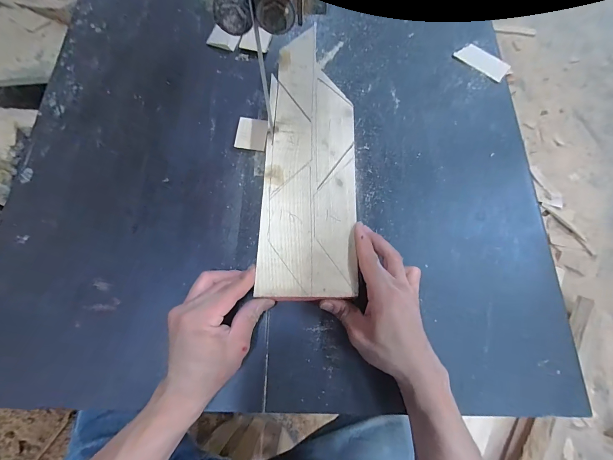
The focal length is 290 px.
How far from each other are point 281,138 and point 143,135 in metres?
0.205

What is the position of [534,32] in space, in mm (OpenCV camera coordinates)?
(1104, -957, 1424)

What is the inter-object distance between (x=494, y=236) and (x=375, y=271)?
0.612 feet

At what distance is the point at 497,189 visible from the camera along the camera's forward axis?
0.396 metres

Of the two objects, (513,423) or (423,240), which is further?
(513,423)

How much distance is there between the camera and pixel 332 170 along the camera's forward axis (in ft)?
1.168

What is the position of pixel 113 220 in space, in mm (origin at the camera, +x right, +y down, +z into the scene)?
(-245, -12, 373)

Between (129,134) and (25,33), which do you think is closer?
(129,134)

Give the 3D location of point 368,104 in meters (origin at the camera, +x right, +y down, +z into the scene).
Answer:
(0.092, -0.187, 0.436)

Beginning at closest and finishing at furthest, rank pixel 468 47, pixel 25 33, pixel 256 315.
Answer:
pixel 256 315 → pixel 468 47 → pixel 25 33

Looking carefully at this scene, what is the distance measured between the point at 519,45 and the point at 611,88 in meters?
0.453

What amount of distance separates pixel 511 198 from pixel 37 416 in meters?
1.260

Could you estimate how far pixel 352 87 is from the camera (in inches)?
17.48

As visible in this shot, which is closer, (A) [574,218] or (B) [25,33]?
(B) [25,33]

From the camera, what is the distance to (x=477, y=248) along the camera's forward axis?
0.368 metres

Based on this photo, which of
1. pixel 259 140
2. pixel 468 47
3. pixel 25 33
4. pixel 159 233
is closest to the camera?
pixel 159 233

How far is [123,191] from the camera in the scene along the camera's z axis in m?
0.384

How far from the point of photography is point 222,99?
43.6 cm

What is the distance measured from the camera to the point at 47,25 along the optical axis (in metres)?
0.577

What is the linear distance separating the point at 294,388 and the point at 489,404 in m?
0.207

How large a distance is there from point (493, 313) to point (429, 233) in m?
0.115

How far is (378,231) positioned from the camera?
0.375m

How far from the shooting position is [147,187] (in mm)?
387
